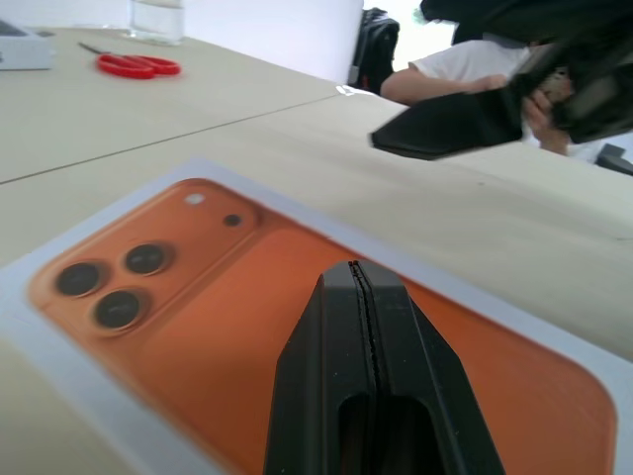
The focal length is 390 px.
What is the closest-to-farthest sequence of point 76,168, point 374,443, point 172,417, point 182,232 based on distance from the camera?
point 374,443, point 172,417, point 182,232, point 76,168

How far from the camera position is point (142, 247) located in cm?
13.2

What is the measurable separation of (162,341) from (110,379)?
0.051 ft

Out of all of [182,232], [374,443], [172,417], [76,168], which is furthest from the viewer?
[76,168]

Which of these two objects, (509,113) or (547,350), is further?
(509,113)

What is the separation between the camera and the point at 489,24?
13.1 cm

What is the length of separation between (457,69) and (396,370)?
112.2 centimetres

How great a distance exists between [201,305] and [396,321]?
0.230 ft

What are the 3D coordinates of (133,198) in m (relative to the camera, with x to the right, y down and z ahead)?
(-0.077, -0.016, 0.163)

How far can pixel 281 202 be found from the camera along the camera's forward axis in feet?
0.526

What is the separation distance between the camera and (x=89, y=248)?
13.4 cm

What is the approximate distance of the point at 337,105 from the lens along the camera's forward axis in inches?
19.32

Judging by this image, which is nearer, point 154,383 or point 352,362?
point 352,362

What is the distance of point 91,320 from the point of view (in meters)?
0.113

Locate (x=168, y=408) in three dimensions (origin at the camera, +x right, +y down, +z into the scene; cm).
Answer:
(-3.6, 4.2, 9.4)

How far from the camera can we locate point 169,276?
0.125 m

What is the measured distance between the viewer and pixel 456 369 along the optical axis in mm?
63

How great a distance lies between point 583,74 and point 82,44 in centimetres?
57.1

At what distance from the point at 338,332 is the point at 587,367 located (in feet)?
0.292

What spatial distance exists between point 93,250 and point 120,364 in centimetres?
4.8

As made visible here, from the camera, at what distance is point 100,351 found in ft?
0.348

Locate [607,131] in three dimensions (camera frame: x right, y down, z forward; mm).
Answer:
(116, -42, 153)
